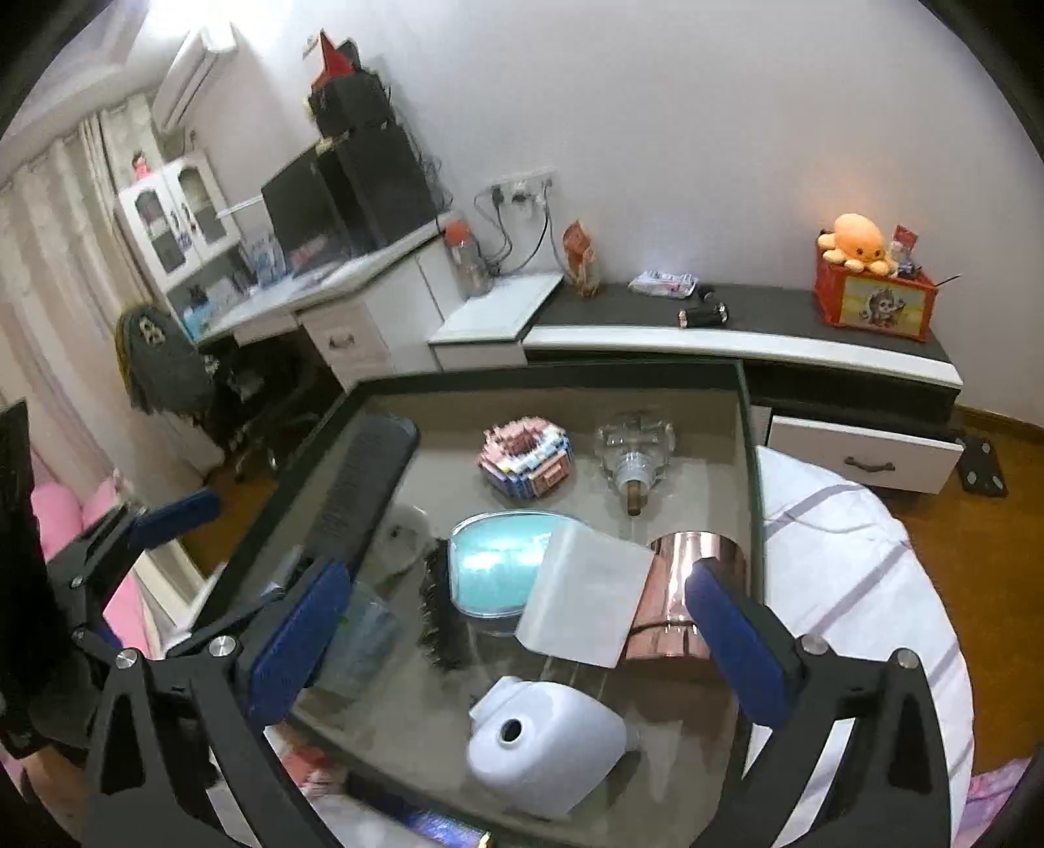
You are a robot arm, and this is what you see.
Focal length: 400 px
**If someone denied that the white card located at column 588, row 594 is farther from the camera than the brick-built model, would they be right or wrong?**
Right.

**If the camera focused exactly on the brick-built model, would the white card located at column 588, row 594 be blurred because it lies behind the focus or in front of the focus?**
In front of the focus.

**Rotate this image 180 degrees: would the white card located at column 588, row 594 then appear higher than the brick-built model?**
Yes.

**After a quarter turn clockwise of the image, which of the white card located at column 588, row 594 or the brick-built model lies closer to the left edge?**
The white card.

